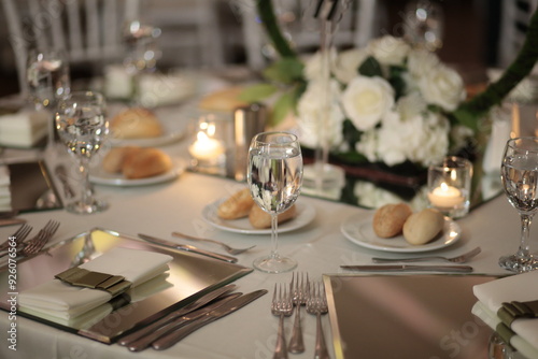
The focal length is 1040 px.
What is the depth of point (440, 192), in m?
1.667
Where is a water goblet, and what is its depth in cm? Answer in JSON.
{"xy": [274, 186], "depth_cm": 139.5}
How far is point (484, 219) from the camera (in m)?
1.643
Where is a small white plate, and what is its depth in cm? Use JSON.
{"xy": [397, 243], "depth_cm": 151.9}
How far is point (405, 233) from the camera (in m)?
1.515
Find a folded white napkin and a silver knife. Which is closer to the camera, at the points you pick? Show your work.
Folded white napkin: at (93, 298), depth ≈ 130.2 cm
Silver knife: at (410, 268), depth ≈ 143.4 cm
Compare the depths: 130.2 < 143.4
Closer to the camera: folded white napkin
